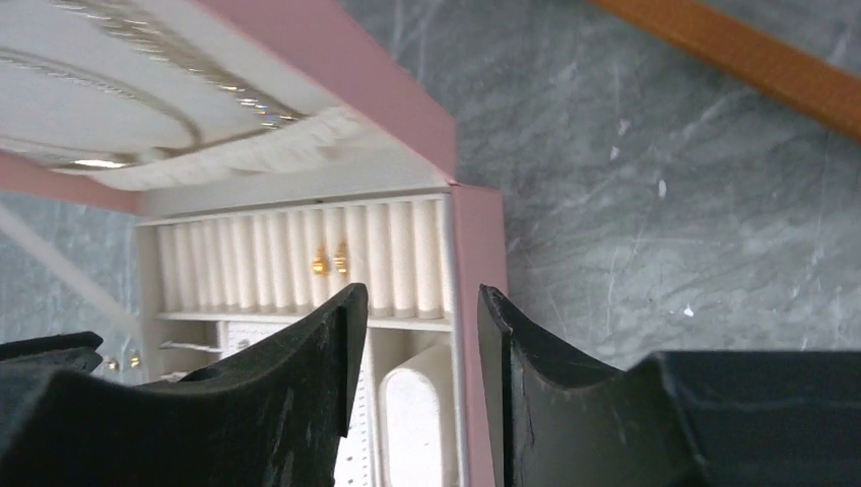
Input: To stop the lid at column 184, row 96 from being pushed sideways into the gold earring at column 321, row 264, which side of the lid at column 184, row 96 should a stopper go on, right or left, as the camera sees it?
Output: Right
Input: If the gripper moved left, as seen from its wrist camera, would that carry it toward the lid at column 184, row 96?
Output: Yes
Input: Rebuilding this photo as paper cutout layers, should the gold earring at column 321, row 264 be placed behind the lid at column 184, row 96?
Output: Yes
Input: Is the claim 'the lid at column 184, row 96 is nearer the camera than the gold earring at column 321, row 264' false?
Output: No
